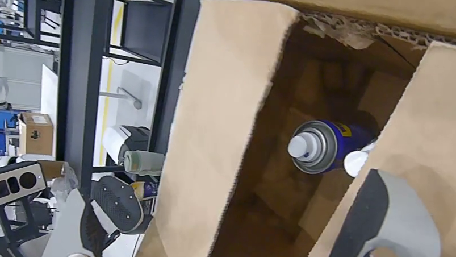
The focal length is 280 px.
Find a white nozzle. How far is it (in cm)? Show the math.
Pixel: (304, 145)
Opposite edges: (288, 145), (320, 145)
Span in pixels = 320 − 288 = 32 px
Actual span ≈ 2.5 cm
Depth = focal length × actual span ÷ span in pixels = 280 × 2.5 ÷ 32 = 21.9 cm
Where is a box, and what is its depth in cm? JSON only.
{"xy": [34, 126], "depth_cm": 150.5}
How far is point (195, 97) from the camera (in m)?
0.238
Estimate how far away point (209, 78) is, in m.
0.222
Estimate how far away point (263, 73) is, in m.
0.178
